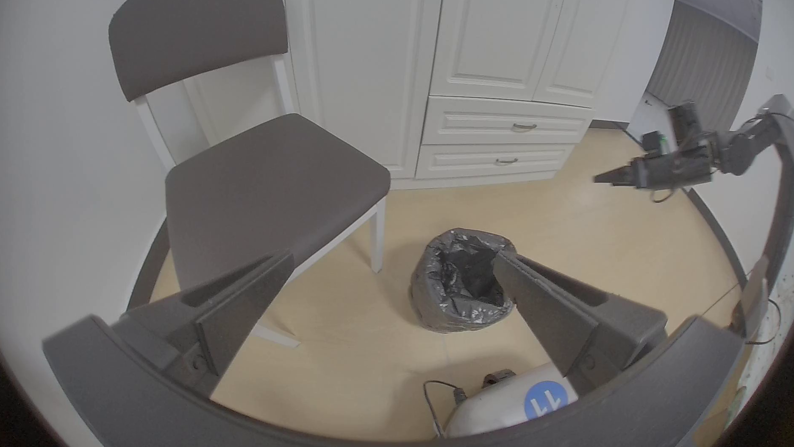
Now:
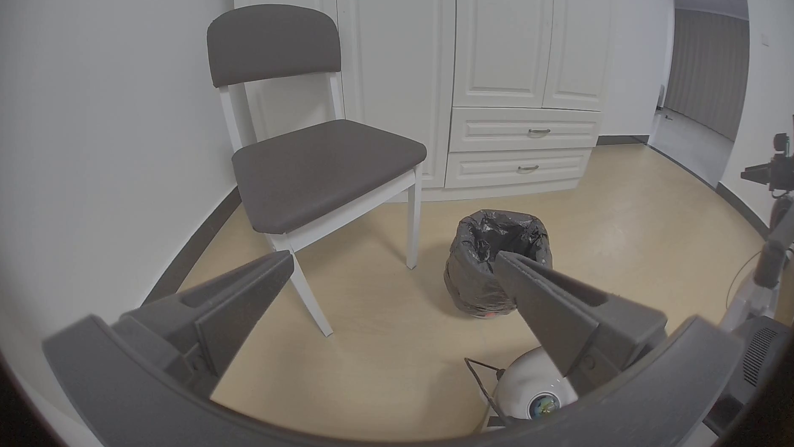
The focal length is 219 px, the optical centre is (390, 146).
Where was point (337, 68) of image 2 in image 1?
[283, 49]
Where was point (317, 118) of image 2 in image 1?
[266, 111]
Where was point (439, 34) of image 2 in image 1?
[420, 5]
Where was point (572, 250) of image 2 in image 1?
[540, 252]
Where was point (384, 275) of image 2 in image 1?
[348, 280]
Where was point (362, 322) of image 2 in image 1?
[327, 332]
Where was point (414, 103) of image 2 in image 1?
[383, 89]
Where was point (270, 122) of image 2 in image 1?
[215, 115]
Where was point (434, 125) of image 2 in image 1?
[406, 115]
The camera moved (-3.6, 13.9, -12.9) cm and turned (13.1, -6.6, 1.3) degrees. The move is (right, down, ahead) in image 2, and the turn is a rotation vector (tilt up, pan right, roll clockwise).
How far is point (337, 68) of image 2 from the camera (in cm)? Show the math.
Same point in image 1: (283, 49)
Lens distortion: too large to triangulate
Estimated depth ≈ 68.3 cm
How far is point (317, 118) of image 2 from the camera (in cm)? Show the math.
Same point in image 1: (266, 111)
Lens distortion: too large to triangulate
Estimated depth ≈ 80.5 cm
